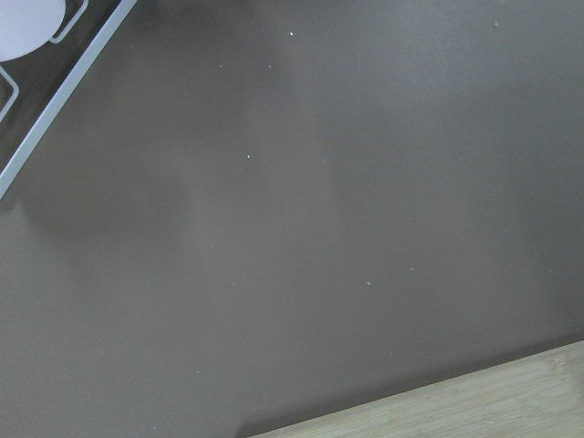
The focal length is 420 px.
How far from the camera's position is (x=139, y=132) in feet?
1.05

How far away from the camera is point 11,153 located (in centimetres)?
30.2

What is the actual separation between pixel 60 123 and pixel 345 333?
26.3 cm

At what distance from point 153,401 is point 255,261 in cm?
11.9

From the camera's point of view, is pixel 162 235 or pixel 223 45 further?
pixel 223 45

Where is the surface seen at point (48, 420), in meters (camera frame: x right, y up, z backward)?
(-0.163, -0.134, -0.283)

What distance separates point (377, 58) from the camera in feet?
1.15

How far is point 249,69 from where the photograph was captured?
0.34 metres

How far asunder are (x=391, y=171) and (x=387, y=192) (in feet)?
0.06

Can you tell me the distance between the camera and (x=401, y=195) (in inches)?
13.14

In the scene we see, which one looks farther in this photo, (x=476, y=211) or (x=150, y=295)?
(x=476, y=211)

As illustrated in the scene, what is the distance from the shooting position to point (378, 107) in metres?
0.34

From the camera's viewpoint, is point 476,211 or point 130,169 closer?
point 130,169

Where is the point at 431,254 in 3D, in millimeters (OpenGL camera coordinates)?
(108, -26, -329)

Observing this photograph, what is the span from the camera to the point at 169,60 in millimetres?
332

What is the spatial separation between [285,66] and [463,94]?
15.0 cm

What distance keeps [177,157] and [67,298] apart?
0.13 meters

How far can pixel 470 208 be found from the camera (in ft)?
1.11

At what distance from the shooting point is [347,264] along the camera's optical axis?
12.64 inches

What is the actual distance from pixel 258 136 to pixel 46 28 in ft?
0.50

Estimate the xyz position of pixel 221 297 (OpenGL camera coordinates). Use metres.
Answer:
(-0.051, -0.056, -0.308)
